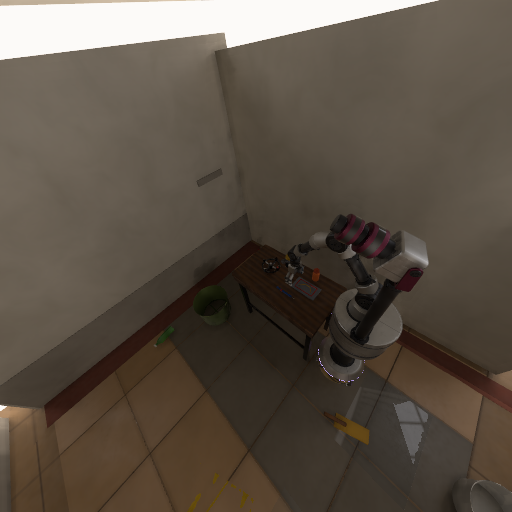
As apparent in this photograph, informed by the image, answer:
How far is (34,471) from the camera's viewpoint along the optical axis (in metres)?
1.66

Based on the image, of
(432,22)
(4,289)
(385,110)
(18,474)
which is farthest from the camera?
(18,474)

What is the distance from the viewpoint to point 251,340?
7.116 feet

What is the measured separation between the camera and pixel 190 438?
1.67 m

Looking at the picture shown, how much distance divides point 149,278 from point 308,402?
206.3cm

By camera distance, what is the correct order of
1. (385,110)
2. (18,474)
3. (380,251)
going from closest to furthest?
1. (380,251)
2. (385,110)
3. (18,474)

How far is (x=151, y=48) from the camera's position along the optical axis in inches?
55.46

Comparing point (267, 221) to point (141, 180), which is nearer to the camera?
point (141, 180)

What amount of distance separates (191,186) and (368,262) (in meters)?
2.01

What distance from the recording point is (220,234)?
8.956 feet

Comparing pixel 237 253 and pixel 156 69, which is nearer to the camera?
pixel 156 69

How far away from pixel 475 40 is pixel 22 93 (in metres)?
2.31

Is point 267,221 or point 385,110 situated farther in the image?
point 267,221

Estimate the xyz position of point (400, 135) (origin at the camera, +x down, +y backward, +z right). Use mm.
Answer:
(-738, -1181, 885)

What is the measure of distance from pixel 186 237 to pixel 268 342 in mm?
1552

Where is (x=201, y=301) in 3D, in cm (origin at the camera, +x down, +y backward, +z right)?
(57.2, -242.1, -68.5)

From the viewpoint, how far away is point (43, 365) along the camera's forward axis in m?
1.82

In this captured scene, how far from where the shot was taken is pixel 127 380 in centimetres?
205.0

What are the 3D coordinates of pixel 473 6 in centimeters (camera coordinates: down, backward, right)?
(-102.0, -78.8, 88.9)

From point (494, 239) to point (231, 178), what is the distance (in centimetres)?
234.3

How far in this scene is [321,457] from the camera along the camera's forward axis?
4.891 ft

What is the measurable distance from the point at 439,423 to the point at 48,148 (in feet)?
11.46

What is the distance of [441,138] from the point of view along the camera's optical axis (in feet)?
3.51
